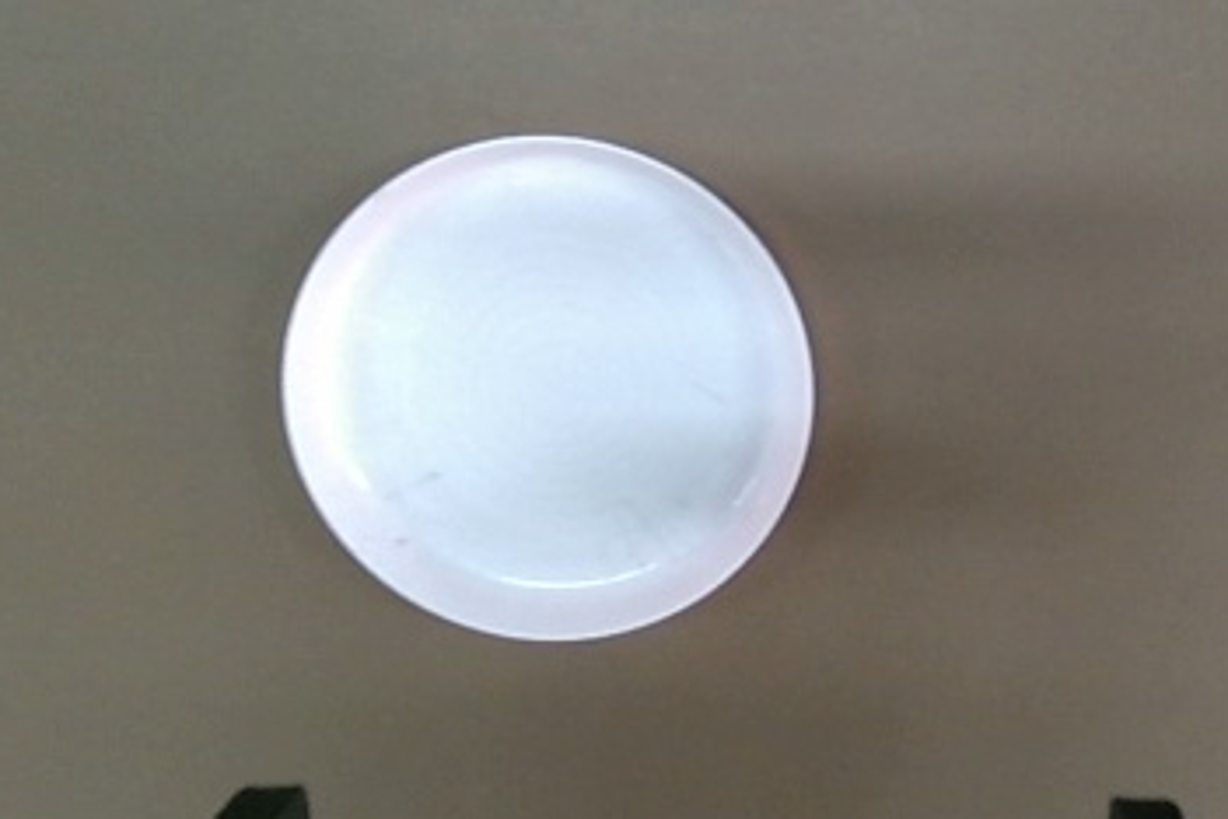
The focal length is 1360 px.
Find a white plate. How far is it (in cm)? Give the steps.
Location: (547, 386)
Opposite edges: (285, 388), (813, 388)
Span in pixels = 813 − 285 = 528 px
True span ≈ 18.6 cm
Depth = focal length × true span ÷ span in pixels = 1360 × 18.6 ÷ 528 = 47.9 cm
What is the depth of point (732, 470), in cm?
50.4
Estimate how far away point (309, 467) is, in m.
0.480
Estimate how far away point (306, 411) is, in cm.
47.8
